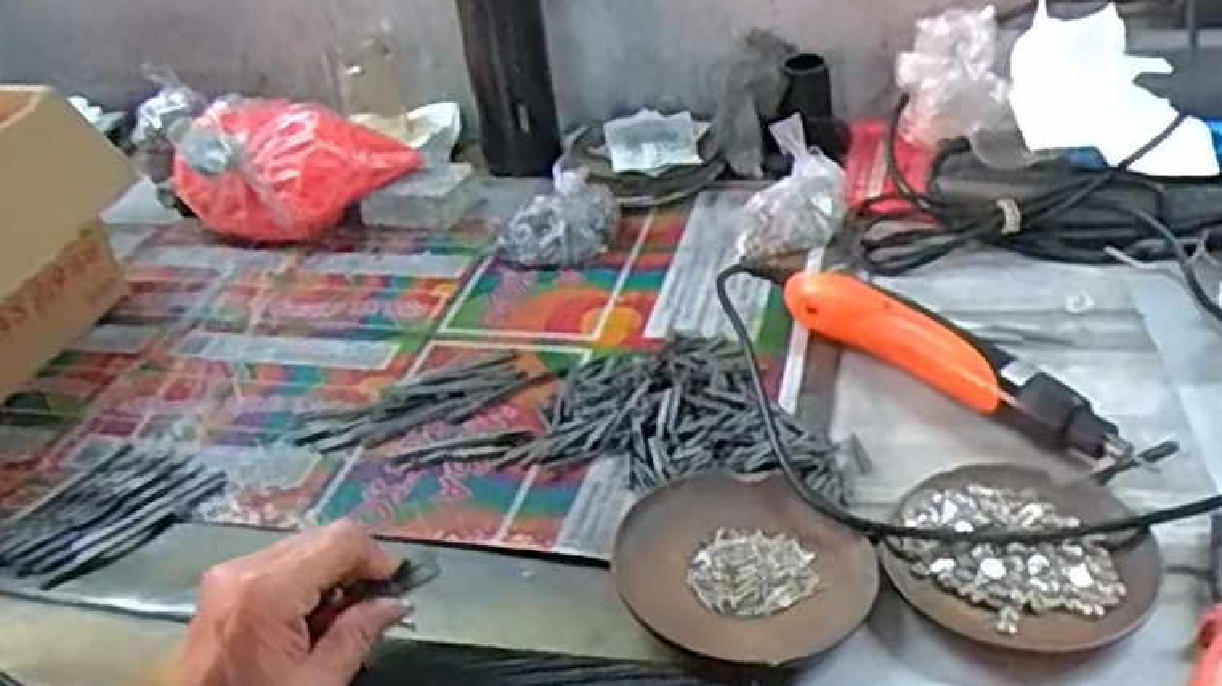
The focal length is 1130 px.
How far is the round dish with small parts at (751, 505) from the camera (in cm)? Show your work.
Edge pixels: (610, 568), (878, 568)
Real size ≈ 12.2 cm
Apparent size = 878 - 610 = 268 px
Depth = focal length * real size / apparent size = 1130 * 12.2 / 268 = 51.4 cm
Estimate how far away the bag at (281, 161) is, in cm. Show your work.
Edge pixels: (175, 148), (422, 164)
Real size ≈ 18.9 cm
Apparent size = sqrt((422 - 175)^2 + (164 - 148)^2) = 248 px
Depth = focal length * real size / apparent size = 1130 * 18.9 / 248 = 86.1 cm
